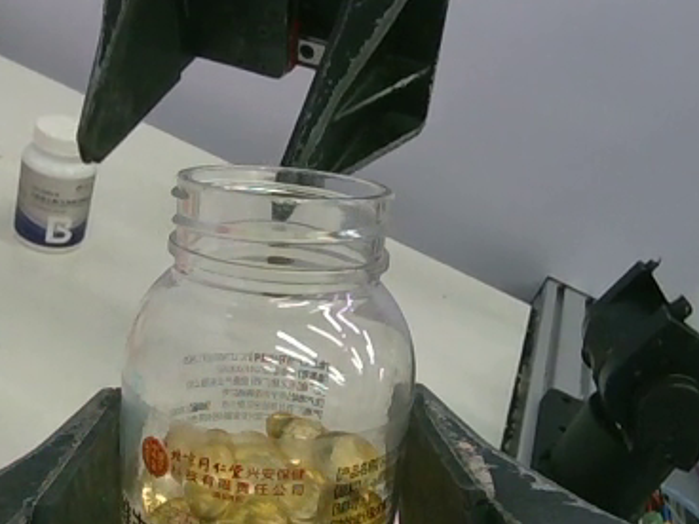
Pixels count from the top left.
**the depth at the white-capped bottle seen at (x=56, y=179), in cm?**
About 49.3 centimetres.

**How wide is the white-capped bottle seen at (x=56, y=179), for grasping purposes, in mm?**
About 49 millimetres.

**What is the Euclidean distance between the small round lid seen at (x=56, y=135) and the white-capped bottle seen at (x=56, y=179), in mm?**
About 29 millimetres.

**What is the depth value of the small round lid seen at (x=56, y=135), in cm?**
About 48.5 centimetres.

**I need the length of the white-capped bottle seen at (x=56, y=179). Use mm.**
About 94 millimetres.

